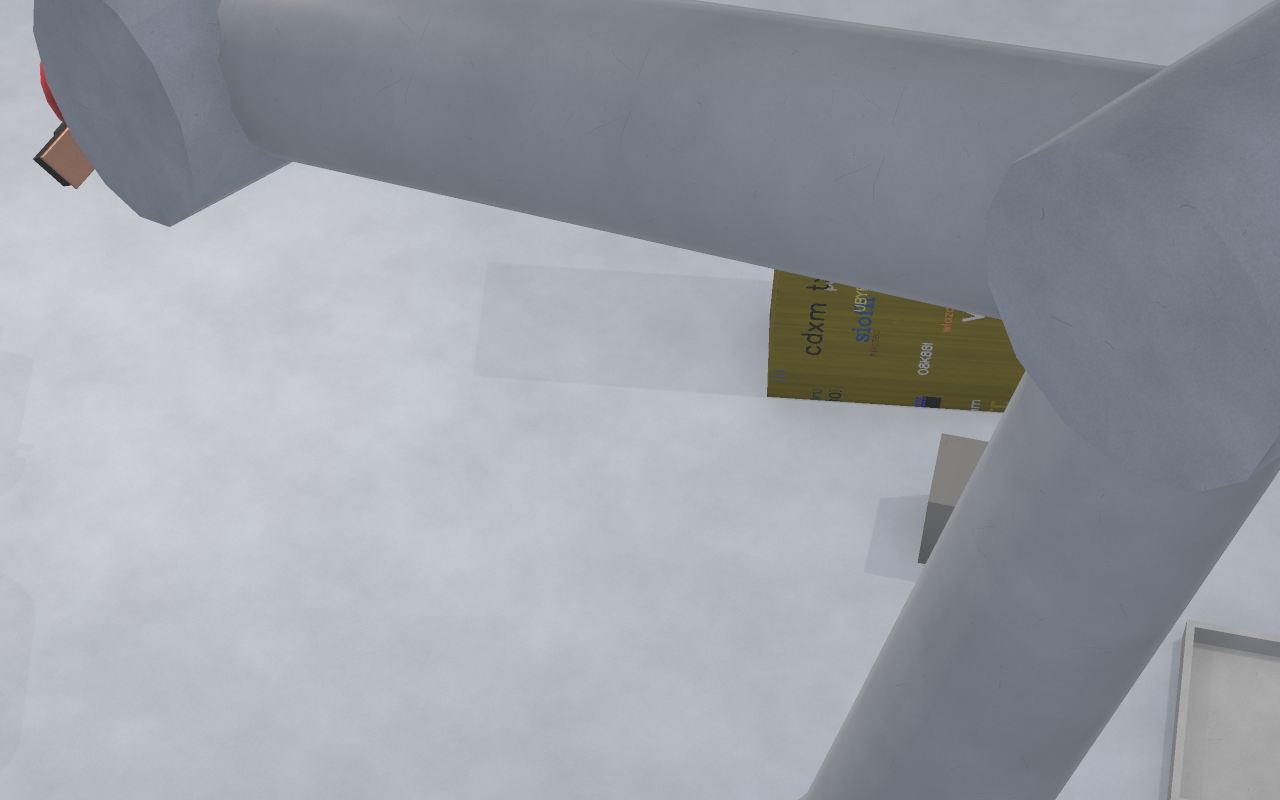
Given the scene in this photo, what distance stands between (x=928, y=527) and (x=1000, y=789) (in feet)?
1.513

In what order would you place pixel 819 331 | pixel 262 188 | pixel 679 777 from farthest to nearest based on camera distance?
pixel 262 188, pixel 819 331, pixel 679 777

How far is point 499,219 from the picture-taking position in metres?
1.647

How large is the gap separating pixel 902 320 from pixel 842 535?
117 mm

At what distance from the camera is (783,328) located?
1.521 meters

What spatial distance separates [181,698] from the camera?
140.8 cm

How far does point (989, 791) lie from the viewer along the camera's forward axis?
3.316 ft

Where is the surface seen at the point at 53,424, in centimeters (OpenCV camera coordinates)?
(-31.0, 1.3, 152.7)

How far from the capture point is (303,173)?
166.7 centimetres

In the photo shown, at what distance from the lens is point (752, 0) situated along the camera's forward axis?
5.873 feet

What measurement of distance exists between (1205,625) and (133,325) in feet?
1.955

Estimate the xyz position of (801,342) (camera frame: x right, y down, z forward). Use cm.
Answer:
(8.5, -3.0, 152.8)

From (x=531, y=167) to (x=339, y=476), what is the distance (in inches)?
22.52

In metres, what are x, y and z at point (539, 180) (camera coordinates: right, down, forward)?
(-0.034, -0.073, 0.966)

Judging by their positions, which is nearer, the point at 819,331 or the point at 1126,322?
the point at 1126,322

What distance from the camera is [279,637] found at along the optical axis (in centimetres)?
143.6

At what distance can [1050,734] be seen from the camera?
3.193ft

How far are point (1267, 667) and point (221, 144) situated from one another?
63.6 centimetres

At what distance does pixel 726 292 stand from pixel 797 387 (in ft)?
0.292

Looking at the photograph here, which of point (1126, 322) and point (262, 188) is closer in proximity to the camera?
point (1126, 322)

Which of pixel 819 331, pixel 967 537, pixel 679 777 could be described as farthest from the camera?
pixel 819 331

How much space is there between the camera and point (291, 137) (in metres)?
1.064
